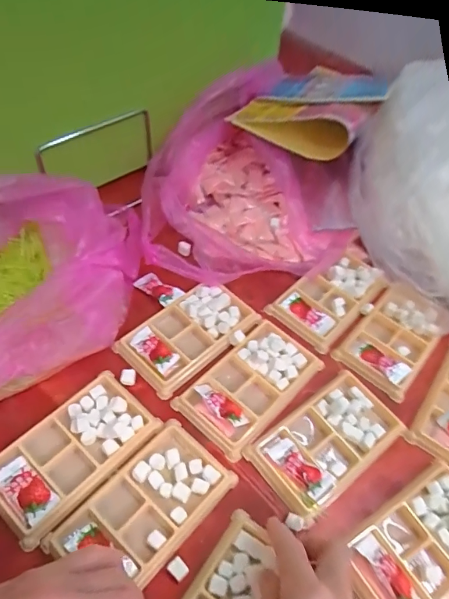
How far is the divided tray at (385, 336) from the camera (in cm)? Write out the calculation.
Opposite edges: (423, 299), (366, 380)
Physical span ≈ 10.7 cm
Span in pixels = √((423 − 366)² + (380 − 299)²) = 99 px
Focal length ≈ 430 px
Depth = focal length × physical span / span in pixels = 430 × 10.7 / 99 = 46.5 cm
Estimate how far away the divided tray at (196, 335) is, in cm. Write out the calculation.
Opposite edges: (138, 374), (233, 293)
Physical span ≈ 12.9 cm
Span in pixels = √((233 − 138)² + (374 − 293)²) = 125 px
Depth = focal length × physical span / span in pixels = 430 × 12.9 / 125 = 44.4 cm
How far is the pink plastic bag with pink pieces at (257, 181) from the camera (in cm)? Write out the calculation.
Opposite edges: (247, 67), (247, 274)
Physical span ≈ 25.7 cm
Span in pixels = 274 − 67 = 207 px
Depth = focal length × physical span / span in pixels = 430 × 25.7 / 207 = 53.4 cm
